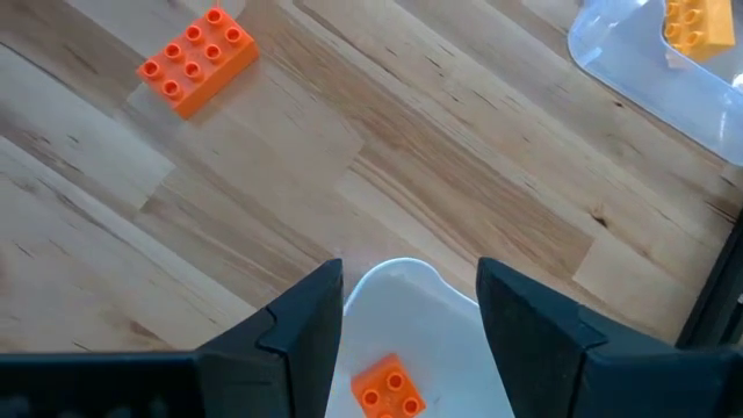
If a bug swapped left and right in a detector, which object would it wrongly call the left one, the yellow-orange block at pixel <698, 30> or the orange block at pixel <189, 71>?

the yellow-orange block

Is the claim 'the yellow-orange block at pixel <698, 30> is not on the left side of the photo' correct?

yes

Seen from the wrist camera, should the robot steer its gripper right or left to approach the orange block at pixel <189, 71>?

left

